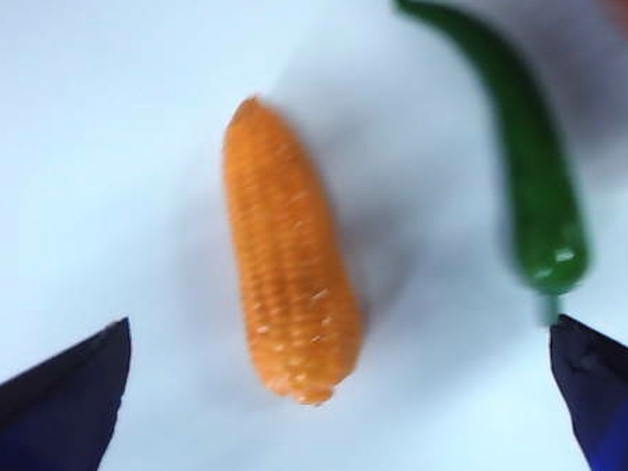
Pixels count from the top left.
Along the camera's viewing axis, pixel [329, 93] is 31.4 cm out.
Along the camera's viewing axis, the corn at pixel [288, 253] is 25.7 cm out.
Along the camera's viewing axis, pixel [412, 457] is 28.5 cm out.
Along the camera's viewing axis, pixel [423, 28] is 30.7 cm out.
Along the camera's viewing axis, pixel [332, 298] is 26.1 cm out.
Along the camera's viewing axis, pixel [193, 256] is 31.6 cm out.
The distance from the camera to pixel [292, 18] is 32.3 cm.
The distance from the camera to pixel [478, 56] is 28.6 cm.
